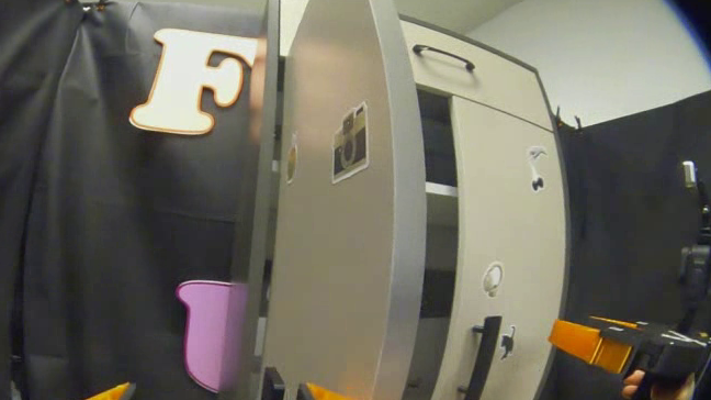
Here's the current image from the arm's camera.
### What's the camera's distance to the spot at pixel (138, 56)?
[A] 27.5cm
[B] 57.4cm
[B] 57.4cm

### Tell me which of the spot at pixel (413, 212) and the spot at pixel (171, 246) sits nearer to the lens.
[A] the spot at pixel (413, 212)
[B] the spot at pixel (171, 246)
[A] the spot at pixel (413, 212)

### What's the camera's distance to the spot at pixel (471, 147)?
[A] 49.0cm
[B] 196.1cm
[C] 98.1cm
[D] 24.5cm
[A] 49.0cm

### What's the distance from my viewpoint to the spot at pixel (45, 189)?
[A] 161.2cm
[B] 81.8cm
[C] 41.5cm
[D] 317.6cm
[C] 41.5cm

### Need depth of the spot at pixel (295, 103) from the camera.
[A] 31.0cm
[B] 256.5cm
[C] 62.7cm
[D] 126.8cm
[A] 31.0cm

